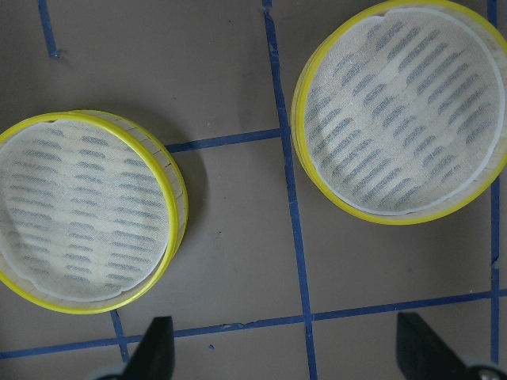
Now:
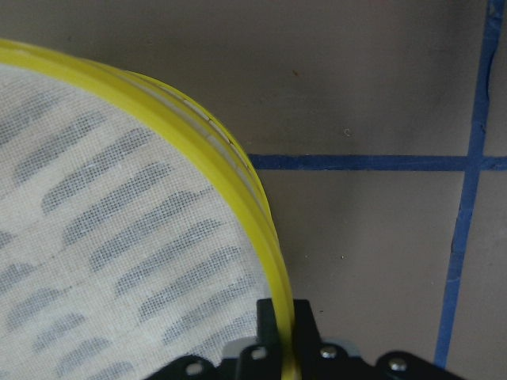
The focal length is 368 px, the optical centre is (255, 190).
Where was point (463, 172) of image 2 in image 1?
[280, 137]
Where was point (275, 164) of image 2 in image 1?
[174, 149]
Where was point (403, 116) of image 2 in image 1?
[238, 111]
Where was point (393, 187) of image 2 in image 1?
[243, 151]
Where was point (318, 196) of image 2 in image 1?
[202, 163]
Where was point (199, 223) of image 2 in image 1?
[115, 174]
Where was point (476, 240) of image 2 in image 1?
[300, 175]
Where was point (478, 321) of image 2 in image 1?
[316, 225]
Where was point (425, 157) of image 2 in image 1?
[256, 132]
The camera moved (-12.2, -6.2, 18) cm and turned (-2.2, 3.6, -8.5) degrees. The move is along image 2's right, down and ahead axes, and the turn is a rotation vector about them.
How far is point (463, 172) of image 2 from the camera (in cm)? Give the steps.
Match in image 1: (280, 137)
Lens distortion: small
Without the rotation = (280, 137) rotated by (2.2, -3.6, 8.5) degrees = (266, 125)
Shift in x = 266 - 463 = -197 px
Pixels from centre = 266 - 255 = 11 px
Depth = (focal length × move right - pixels from centre × move ahead) / shift = (368 × (-12.2) - 11 × 18) / (-197) = (-4489.6 - 198) / (-197) = -4687.6 / (-197) = 23.8 cm
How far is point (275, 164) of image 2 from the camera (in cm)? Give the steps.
Match in image 1: (174, 149)
Lens distortion: small
Without the rotation = (174, 149) rotated by (2.2, -3.6, 8.5) degrees = (157, 120)
Shift in x = 157 - 275 = -118 px
Pixels from centre = 157 - 255 = -98 px
Depth = (focal length × move right - pixels from centre × move ahead) / shift = (368 × (-12.2) - (-98) × 18) / (-118) = (-4489.6 - (-1764)) / (-118) = -2725.6 / (-118) = 23.1 cm
